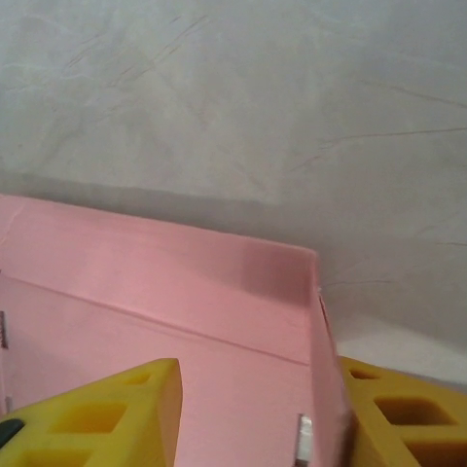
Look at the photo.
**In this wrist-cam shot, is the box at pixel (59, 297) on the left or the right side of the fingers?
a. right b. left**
b

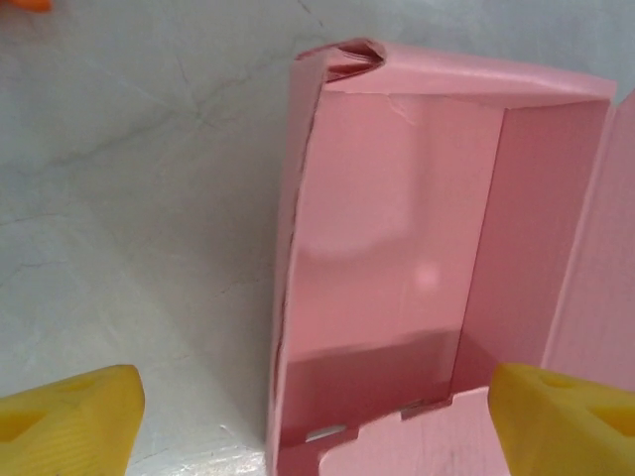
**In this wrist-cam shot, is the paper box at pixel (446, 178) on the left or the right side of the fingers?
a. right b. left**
a

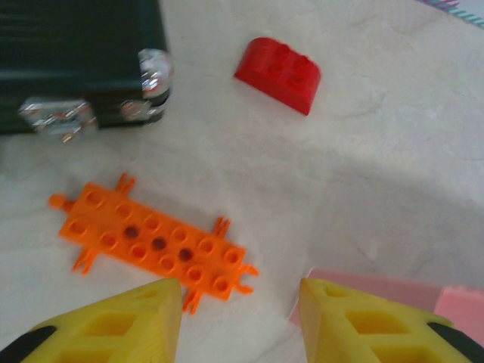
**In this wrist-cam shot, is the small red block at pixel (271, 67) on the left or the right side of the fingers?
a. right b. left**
a

